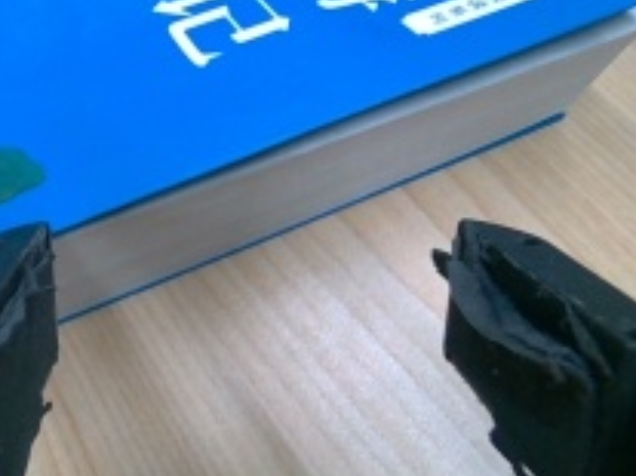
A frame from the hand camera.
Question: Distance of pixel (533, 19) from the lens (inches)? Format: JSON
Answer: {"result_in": 5.9}

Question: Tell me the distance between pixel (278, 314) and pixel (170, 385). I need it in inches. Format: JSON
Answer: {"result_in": 1.1}

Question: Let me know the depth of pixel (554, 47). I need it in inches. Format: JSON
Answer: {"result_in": 6.1}

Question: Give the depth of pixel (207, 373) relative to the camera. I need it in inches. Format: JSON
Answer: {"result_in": 5.4}

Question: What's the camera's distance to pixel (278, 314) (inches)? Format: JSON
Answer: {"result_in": 5.8}

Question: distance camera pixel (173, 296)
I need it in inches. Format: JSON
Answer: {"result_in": 5.6}

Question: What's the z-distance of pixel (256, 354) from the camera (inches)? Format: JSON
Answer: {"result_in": 5.6}

